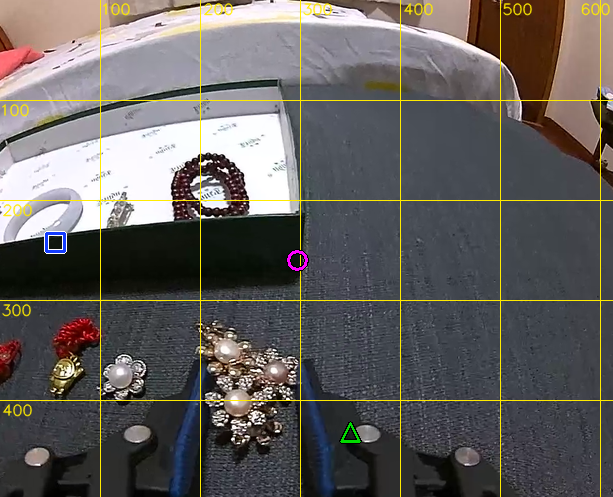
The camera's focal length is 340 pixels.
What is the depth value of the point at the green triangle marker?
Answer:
7.6 cm
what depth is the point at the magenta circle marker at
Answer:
16.1 cm
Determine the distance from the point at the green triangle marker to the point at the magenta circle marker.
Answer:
9.5 cm
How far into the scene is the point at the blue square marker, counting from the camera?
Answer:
13.1 cm
